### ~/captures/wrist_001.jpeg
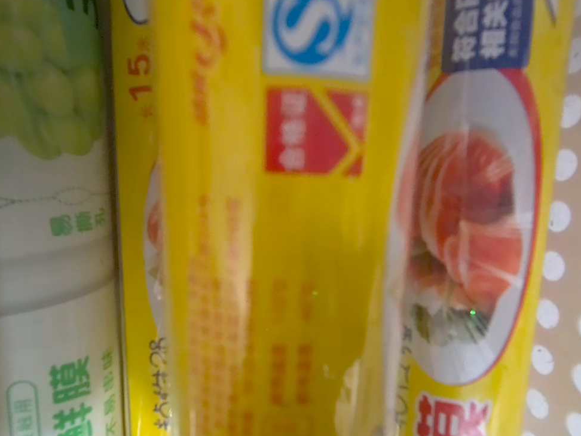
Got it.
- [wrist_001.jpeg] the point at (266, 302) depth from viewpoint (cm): 6.1
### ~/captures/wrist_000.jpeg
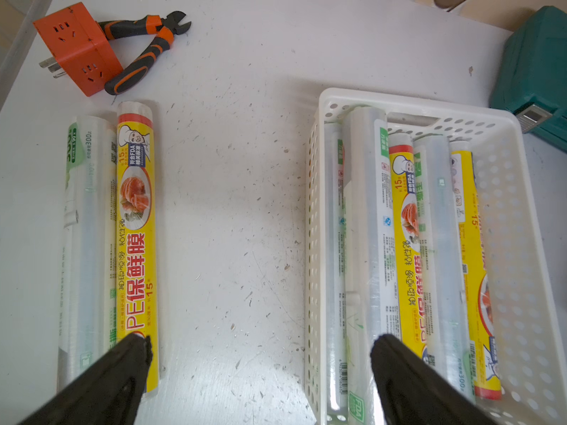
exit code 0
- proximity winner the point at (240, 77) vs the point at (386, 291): point at (386, 291)
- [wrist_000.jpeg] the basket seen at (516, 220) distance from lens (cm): 31.1
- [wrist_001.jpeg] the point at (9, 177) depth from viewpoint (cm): 9.4
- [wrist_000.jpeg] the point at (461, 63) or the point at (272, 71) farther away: point at (461, 63)
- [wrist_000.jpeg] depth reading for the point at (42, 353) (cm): 23.2
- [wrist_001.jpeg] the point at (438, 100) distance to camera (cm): 9.7
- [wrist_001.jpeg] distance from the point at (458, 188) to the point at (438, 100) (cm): 2.0
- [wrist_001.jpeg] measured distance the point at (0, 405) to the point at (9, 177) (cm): 5.3
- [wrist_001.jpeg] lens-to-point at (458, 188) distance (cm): 9.6
